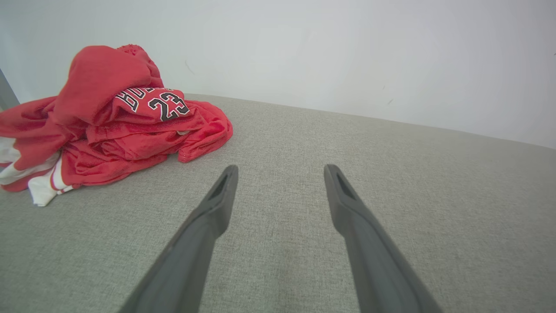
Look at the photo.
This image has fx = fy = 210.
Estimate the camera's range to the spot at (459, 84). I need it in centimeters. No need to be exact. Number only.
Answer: 55
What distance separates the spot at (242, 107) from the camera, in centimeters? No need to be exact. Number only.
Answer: 42
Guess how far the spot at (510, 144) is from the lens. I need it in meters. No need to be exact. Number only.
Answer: 0.41
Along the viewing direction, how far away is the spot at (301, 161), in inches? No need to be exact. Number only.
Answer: 11
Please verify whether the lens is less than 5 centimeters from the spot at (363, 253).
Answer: No
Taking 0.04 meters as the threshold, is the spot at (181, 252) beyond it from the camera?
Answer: Yes
